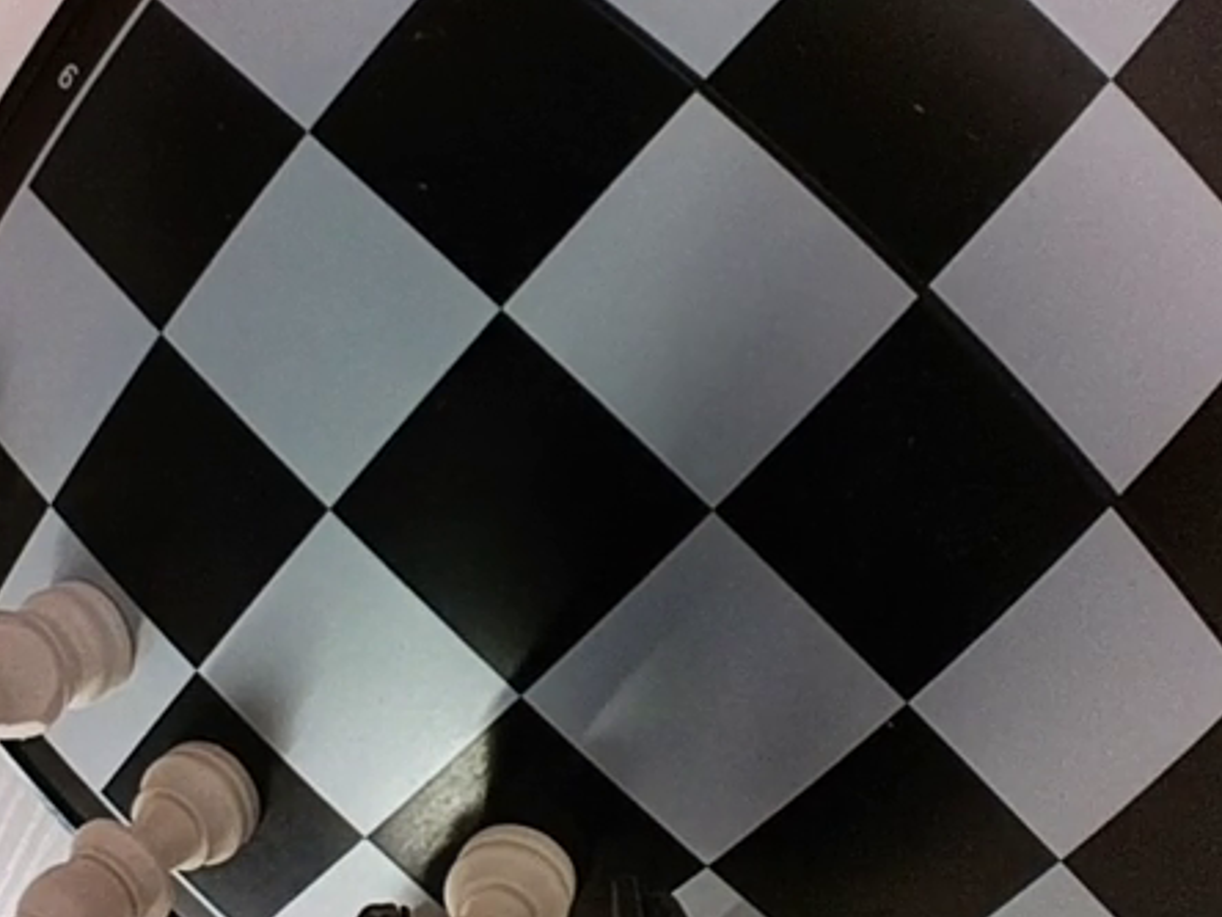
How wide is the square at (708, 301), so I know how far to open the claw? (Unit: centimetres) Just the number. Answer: 3.1
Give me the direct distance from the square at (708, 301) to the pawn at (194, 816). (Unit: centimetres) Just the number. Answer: 8.9
